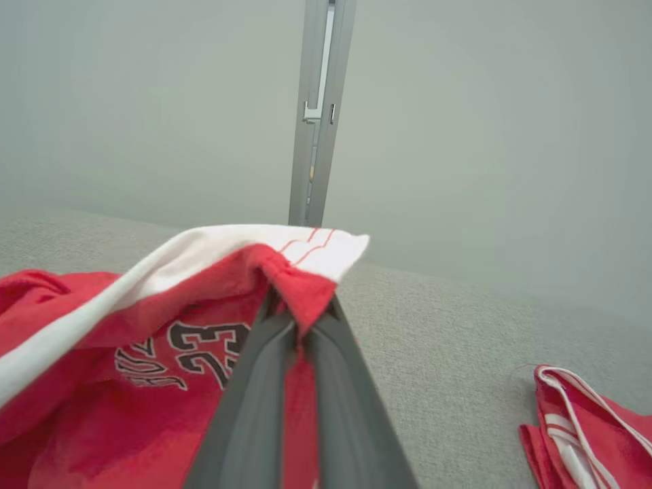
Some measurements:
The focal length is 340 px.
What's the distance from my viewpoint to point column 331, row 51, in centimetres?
In camera coordinates, point column 331, row 51 has a depth of 56.5 centimetres.
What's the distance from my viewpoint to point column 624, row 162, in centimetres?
In camera coordinates, point column 624, row 162 has a depth of 61.5 centimetres.
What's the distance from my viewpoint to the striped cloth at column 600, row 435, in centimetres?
In camera coordinates, the striped cloth at column 600, row 435 has a depth of 23.1 centimetres.
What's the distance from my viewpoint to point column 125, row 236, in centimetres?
In camera coordinates, point column 125, row 236 has a depth of 38.7 centimetres.
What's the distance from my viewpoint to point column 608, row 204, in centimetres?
In camera coordinates, point column 608, row 204 has a depth of 65.1 centimetres.
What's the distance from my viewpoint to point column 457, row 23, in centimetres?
In camera coordinates, point column 457, row 23 has a depth of 53.3 centimetres.
